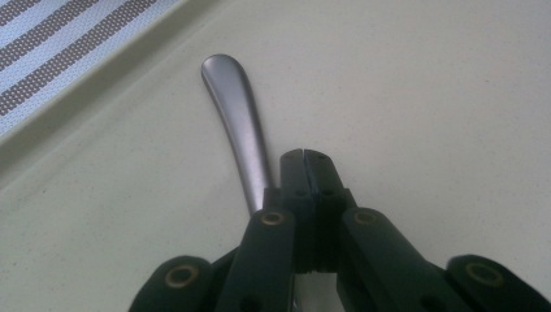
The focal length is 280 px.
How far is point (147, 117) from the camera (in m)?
0.123
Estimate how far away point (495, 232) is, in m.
0.114
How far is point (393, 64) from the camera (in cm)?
13.7
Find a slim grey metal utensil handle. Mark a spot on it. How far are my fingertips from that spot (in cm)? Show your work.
Where the fingertips would meet: at (299, 174), depth ≈ 11.4 cm
Slim grey metal utensil handle: at (224, 76), depth ≈ 12.8 cm
Forward = object depth − fingertip depth = 12.8 − 11.4 = 1.4 cm
Right of the fingertips ≈ -3.3 cm
Down from the fingertips ≈ -4.4 cm
Total distance = √(forward² + right² + down²) = √(1.4² + (-3.3)² + (-4.4)²) = 5.7 cm
